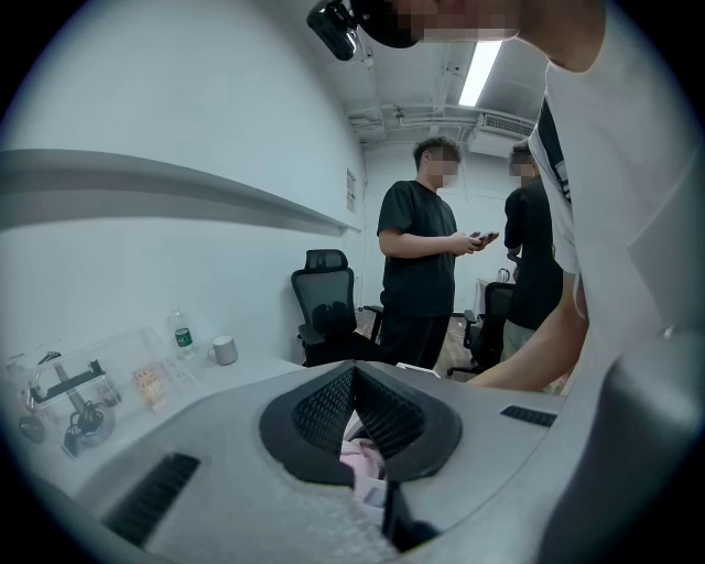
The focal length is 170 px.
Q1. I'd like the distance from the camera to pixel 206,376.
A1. 1.4 ft

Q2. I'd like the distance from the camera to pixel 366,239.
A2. 9.2 ft

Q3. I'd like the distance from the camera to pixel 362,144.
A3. 8.1 ft

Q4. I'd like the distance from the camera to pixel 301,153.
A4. 3.3 ft

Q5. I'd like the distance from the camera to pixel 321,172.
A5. 4.3 ft

